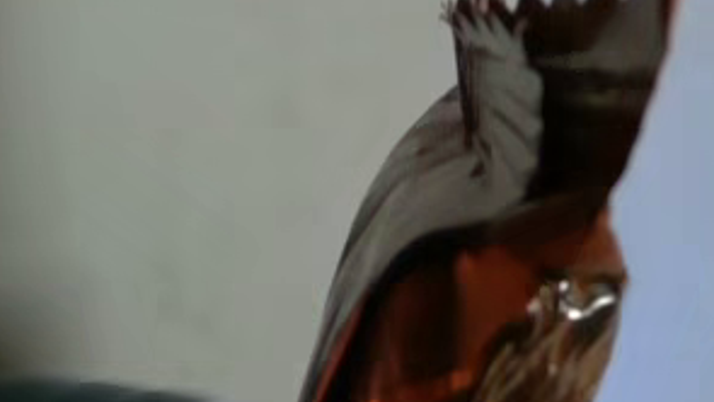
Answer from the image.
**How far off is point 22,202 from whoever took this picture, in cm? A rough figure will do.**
18

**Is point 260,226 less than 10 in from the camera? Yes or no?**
yes

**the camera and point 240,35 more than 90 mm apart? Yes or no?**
yes

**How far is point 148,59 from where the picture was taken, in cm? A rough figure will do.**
17

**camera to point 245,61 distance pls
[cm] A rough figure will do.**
17

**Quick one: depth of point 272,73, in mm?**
173

